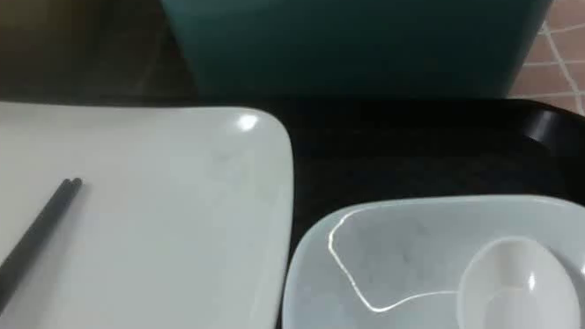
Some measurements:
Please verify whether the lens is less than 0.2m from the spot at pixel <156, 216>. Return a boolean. false
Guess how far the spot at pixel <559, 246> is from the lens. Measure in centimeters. 29.8cm
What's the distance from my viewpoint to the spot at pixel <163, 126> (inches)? 15.7in
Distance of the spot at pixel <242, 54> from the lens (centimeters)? 41.1cm
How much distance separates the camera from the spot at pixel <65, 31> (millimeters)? 423mm
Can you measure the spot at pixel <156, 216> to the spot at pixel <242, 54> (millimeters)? 103mm
